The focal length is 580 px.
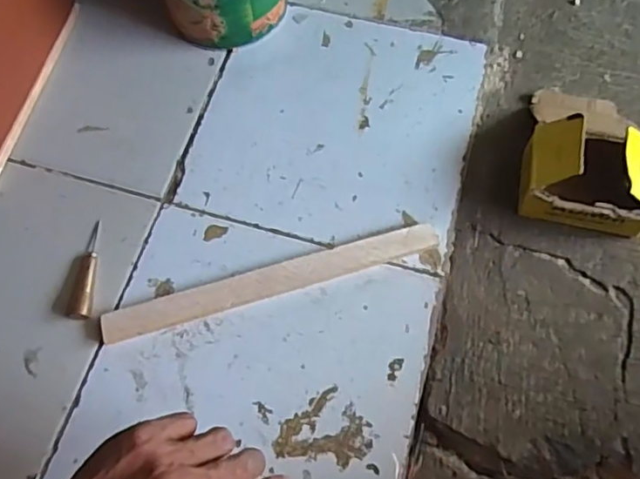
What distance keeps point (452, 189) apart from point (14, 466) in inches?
18.90

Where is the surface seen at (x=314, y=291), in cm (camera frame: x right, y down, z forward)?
(-0.6, 4.9, 56.5)

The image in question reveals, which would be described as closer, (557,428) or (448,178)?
(557,428)

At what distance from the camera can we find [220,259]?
22.98 inches

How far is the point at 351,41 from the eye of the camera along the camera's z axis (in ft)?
2.230

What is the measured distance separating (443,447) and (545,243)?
0.222 m

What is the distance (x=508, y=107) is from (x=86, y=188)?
0.477m

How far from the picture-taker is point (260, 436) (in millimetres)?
520

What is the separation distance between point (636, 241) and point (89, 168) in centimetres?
56.8

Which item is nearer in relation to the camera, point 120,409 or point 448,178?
point 120,409

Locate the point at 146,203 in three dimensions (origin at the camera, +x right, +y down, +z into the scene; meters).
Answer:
(-0.183, -0.038, 0.603)

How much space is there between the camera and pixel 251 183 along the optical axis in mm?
613

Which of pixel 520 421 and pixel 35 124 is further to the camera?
pixel 35 124

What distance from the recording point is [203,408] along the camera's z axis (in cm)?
53.0

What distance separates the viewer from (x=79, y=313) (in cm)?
54.8

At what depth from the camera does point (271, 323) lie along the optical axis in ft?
1.821

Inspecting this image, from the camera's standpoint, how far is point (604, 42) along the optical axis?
2.284ft

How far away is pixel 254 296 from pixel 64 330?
0.600 feet

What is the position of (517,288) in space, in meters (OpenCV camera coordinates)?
(0.190, 0.046, 0.582)

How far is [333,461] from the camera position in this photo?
51.5cm

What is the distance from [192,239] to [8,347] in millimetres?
197
